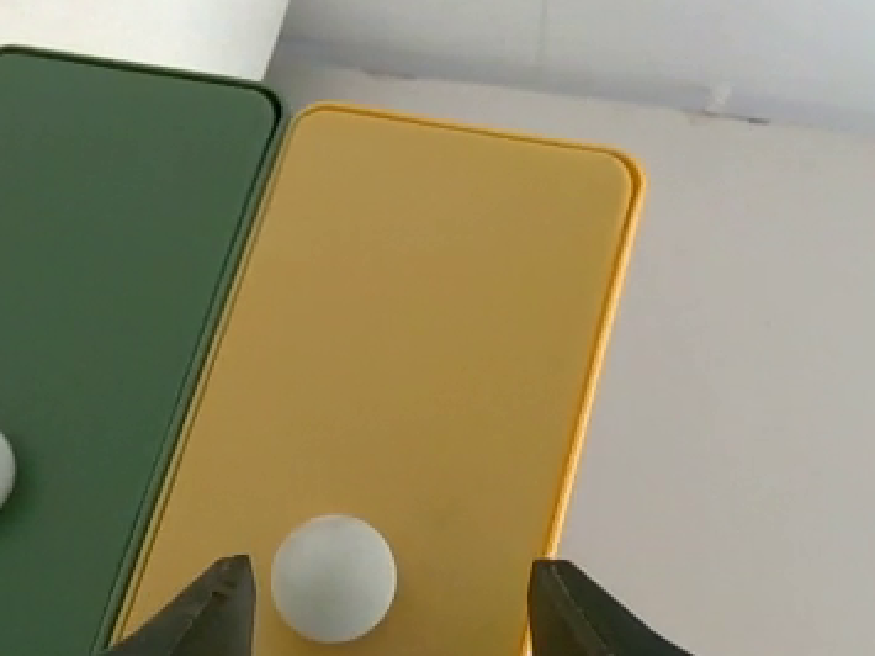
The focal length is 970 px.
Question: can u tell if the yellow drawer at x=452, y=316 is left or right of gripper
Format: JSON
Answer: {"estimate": "right"}

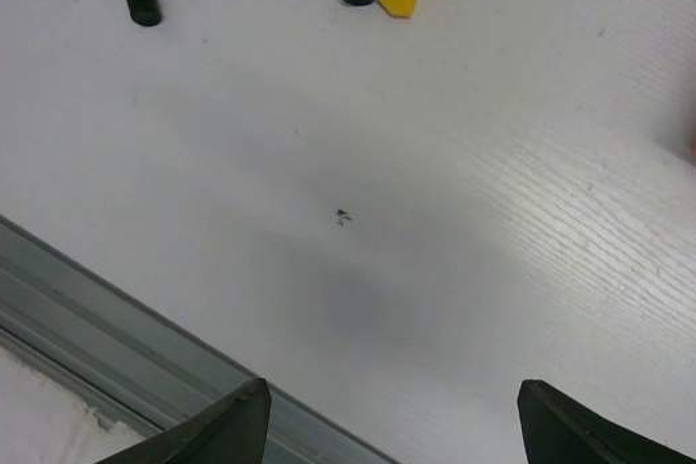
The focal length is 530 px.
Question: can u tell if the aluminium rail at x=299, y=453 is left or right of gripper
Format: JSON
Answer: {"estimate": "left"}

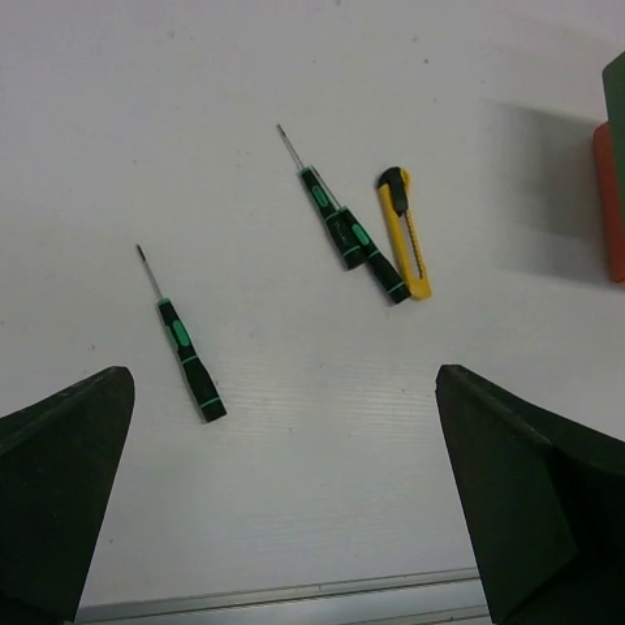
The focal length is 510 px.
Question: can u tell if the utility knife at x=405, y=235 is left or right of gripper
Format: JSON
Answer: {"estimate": "right"}

